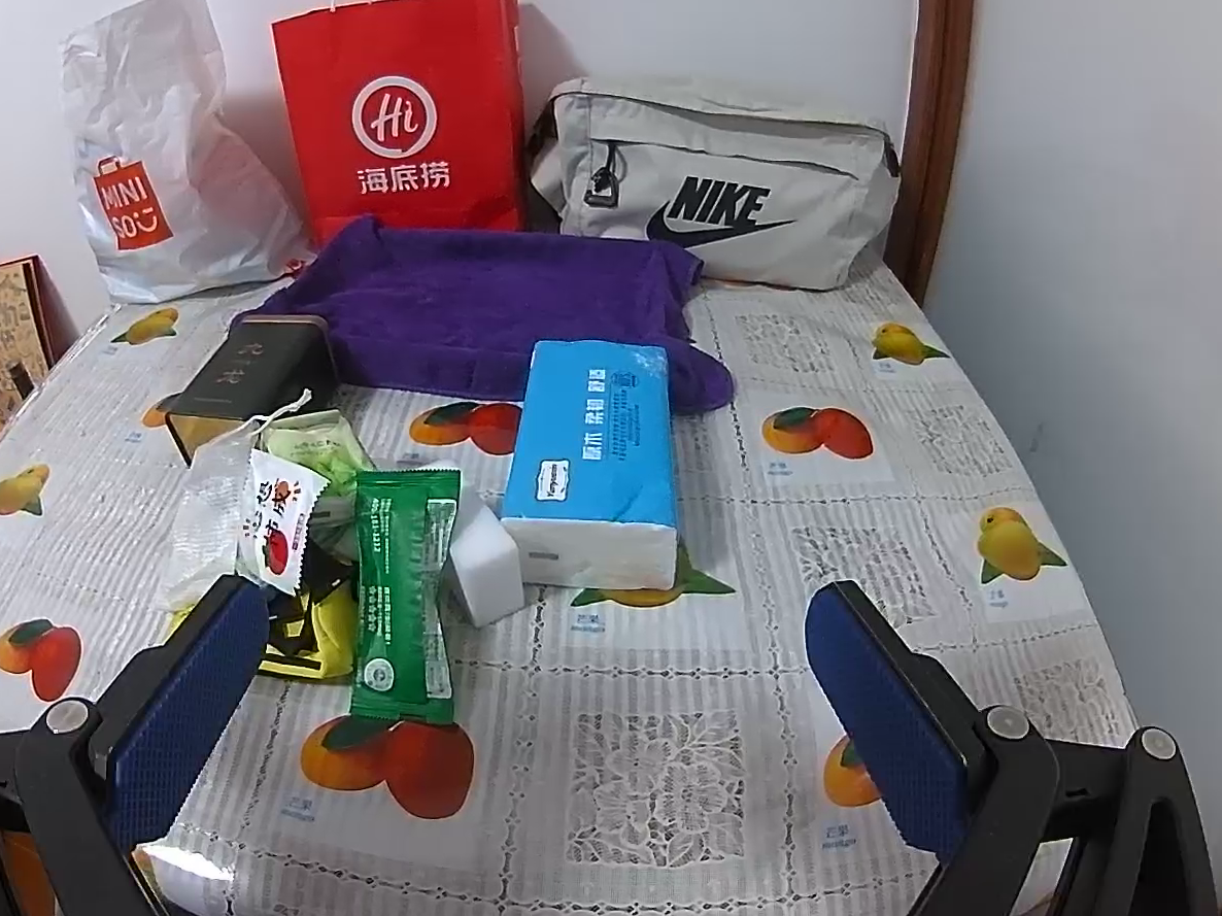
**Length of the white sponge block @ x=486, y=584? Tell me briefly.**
68 mm or so.

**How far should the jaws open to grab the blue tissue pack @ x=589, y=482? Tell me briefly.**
roughly 84 mm

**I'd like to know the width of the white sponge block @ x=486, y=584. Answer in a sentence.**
I'd say 33 mm.

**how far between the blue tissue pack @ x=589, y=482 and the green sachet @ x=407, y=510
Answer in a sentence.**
My estimate is 92 mm.

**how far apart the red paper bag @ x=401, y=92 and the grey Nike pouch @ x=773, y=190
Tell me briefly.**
Somewhere around 367 mm.

